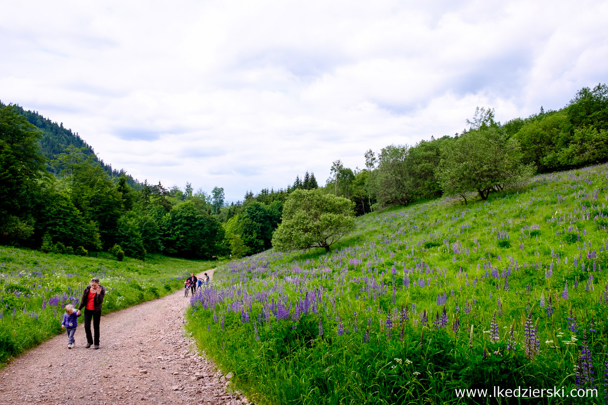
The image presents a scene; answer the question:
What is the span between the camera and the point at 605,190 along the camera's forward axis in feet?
41.3

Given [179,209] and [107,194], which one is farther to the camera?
[179,209]

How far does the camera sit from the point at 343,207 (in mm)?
22250

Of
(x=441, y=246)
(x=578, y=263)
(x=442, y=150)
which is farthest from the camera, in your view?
(x=442, y=150)

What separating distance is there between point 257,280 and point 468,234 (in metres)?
11.8

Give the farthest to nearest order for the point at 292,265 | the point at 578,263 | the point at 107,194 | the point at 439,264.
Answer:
the point at 107,194 → the point at 292,265 → the point at 439,264 → the point at 578,263

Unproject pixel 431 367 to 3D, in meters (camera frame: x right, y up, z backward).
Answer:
(1.71, -2.21, -3.38)

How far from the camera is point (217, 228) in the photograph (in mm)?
73045

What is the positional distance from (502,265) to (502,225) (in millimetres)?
5430

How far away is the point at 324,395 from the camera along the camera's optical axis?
3.73 m

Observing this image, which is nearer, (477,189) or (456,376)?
(456,376)

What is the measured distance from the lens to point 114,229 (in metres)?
49.2

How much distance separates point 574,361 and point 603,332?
1.29m

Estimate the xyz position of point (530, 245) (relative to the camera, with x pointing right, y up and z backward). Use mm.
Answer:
(8531, -1621, -9499)

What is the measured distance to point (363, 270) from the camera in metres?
11.3

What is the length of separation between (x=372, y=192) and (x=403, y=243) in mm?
34270

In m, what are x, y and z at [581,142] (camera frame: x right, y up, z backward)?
(31.14, 6.66, -28.33)

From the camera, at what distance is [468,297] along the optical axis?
641cm

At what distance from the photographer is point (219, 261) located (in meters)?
63.3

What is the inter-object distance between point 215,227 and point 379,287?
70.3 meters

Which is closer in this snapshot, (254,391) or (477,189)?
(254,391)

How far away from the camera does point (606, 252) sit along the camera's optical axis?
7046 mm

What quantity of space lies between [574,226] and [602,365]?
963 centimetres
